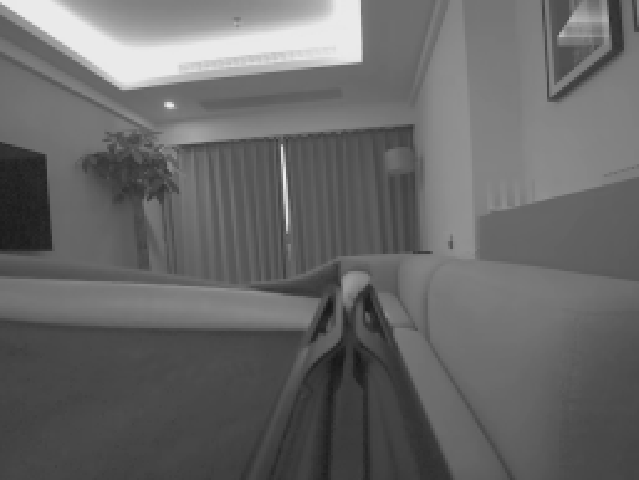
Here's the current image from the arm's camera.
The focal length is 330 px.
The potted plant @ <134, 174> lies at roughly 312 cm from the camera.
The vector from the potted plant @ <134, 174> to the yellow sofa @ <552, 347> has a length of 341 cm.
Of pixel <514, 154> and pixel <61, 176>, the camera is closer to pixel <514, 154>.
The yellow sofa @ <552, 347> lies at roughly 49 cm from the camera.
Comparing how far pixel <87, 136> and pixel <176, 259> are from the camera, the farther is pixel <176, 259>.
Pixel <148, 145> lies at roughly 320 cm from the camera.
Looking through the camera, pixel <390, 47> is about 272 cm away.
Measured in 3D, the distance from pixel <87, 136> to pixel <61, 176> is 50 cm.
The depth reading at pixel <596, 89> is 111 cm.
